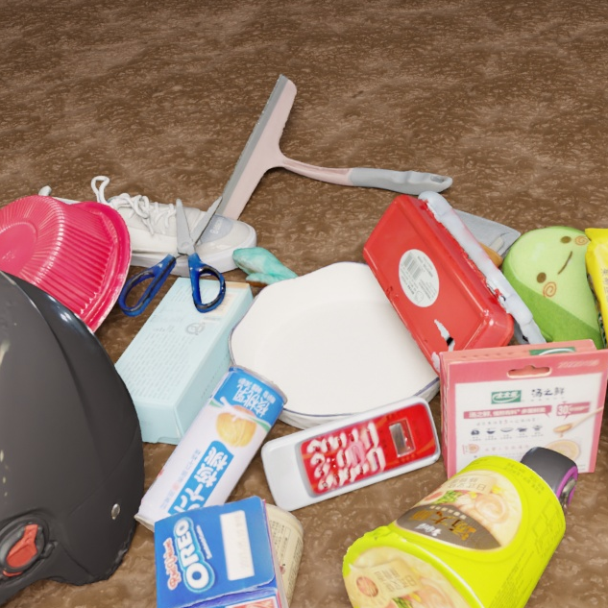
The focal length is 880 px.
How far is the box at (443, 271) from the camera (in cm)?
74.2
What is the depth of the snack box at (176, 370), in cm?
78.1
